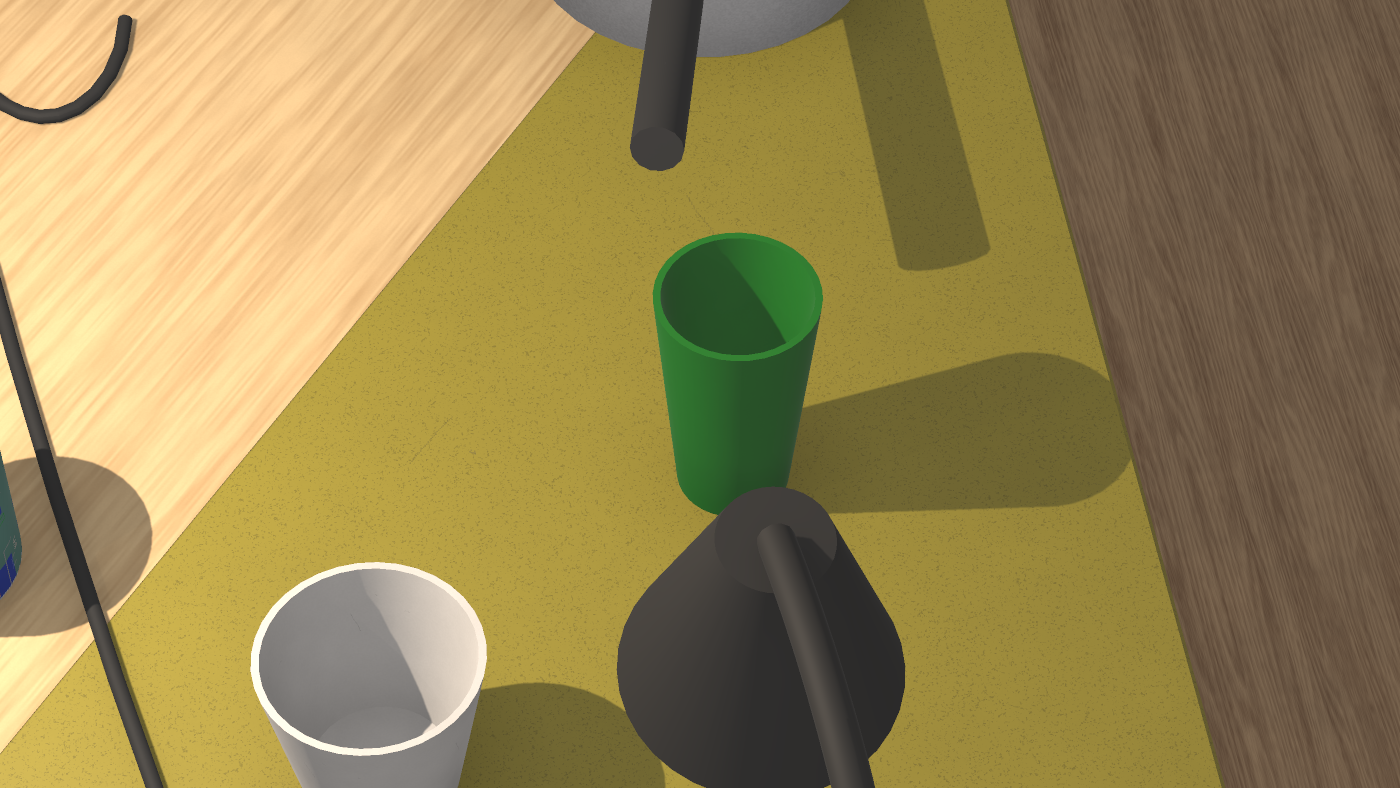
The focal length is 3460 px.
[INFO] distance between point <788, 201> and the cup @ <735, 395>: 0.7 feet.
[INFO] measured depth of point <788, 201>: 5.0 feet.
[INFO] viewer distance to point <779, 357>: 4.4 feet.
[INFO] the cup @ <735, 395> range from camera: 4.4 feet.
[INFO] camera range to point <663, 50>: 4.7 feet.
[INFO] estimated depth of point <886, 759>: 4.4 feet.
